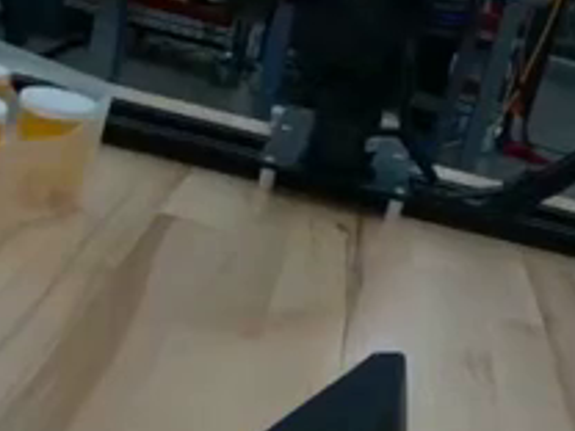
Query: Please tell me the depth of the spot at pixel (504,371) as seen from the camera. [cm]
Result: The depth is 54 cm.
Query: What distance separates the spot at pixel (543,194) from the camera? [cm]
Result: Approximately 77 cm.
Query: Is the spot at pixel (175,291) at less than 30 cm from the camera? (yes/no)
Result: No
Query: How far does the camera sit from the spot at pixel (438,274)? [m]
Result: It's about 0.67 m away.
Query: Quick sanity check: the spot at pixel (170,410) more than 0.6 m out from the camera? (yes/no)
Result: No
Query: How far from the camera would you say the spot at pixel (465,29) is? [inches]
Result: Roughly 22 in.
